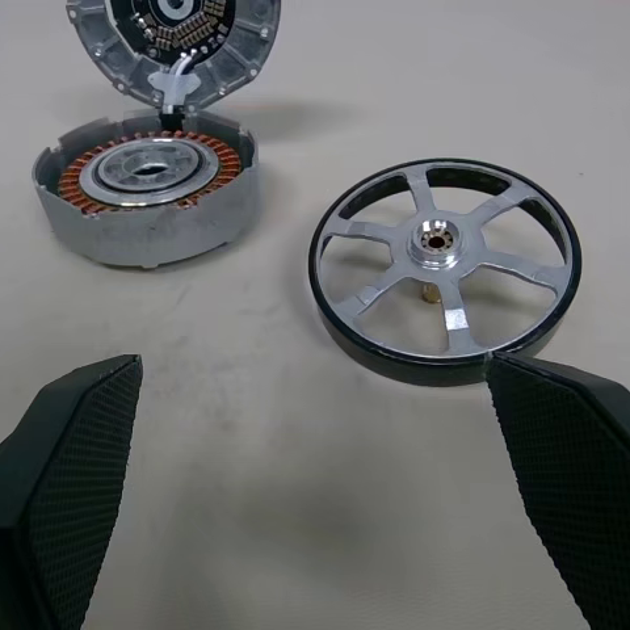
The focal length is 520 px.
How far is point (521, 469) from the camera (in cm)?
9.1
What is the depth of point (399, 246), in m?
0.171
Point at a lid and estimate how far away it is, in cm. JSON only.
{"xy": [171, 53], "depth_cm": 24.1}
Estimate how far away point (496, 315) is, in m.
0.181
